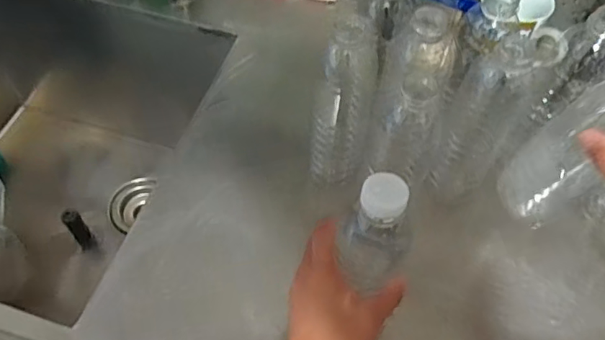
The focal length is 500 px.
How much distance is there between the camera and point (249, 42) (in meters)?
0.687

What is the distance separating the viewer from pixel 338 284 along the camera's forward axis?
0.384 meters

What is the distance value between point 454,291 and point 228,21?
473 mm

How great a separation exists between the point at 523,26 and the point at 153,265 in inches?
19.66

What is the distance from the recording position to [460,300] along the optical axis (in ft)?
1.693

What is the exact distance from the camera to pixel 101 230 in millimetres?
951

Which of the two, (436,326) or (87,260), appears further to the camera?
(87,260)

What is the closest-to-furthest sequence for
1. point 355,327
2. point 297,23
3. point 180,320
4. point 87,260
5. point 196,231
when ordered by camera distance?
1. point 355,327
2. point 180,320
3. point 196,231
4. point 297,23
5. point 87,260

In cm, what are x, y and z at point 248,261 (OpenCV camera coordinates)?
(-5.6, 9.5, 52.7)

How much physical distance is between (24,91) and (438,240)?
36.72 inches

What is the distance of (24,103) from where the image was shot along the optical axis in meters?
1.069

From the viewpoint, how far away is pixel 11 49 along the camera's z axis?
95.3cm

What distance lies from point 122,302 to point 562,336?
435 mm

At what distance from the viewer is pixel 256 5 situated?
0.740 metres

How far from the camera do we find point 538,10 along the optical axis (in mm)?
614

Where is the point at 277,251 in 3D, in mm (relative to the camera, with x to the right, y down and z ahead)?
(-26, 86, 532)

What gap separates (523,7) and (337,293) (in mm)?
451

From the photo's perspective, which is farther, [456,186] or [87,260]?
[87,260]

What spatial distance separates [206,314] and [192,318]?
14mm

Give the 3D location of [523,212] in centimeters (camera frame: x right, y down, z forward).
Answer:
(22.4, 4.3, 51.2)

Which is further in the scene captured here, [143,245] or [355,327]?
[143,245]

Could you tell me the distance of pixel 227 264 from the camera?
1.721ft

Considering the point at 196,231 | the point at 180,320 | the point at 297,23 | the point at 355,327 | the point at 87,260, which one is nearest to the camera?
the point at 355,327
